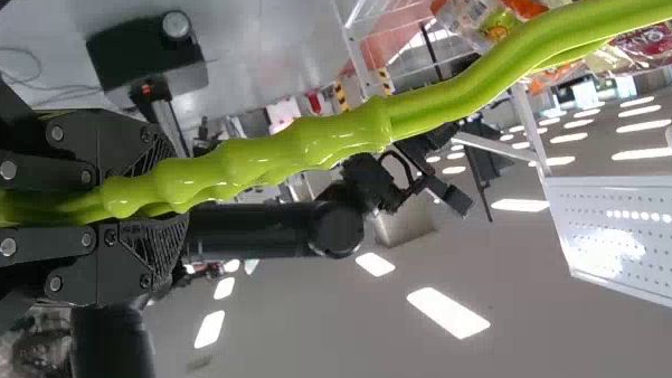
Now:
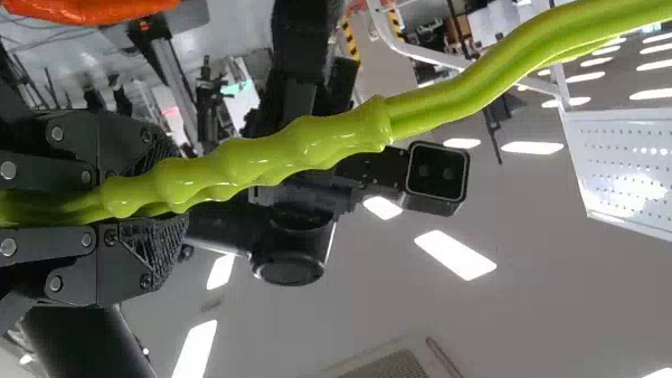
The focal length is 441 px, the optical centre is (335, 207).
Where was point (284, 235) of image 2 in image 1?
moved
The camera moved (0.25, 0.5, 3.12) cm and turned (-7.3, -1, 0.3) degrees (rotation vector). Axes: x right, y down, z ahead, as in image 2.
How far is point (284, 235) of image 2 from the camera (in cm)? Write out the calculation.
In image 1: it moved, so can't triangulate
Depth ~ 36.1 cm
